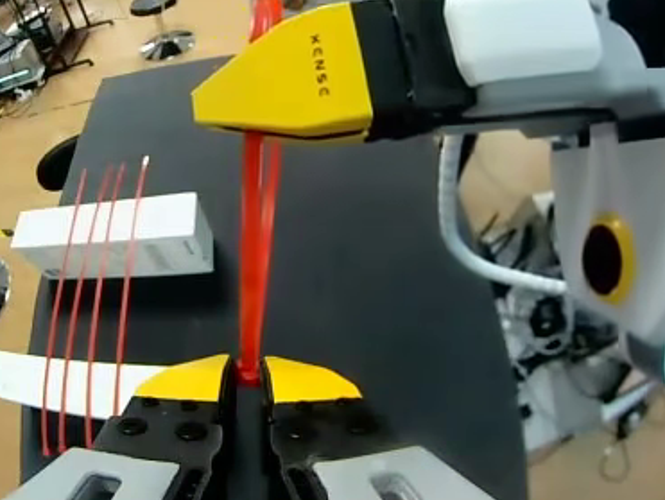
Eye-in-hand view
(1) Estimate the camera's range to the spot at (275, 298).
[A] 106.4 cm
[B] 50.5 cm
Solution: [B]
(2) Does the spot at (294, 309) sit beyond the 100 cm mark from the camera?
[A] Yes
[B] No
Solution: [B]
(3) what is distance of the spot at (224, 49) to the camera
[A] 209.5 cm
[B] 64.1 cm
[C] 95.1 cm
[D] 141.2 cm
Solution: [A]
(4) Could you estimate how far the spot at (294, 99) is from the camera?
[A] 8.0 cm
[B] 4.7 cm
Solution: [A]
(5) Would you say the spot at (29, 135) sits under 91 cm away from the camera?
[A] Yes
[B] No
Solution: [B]
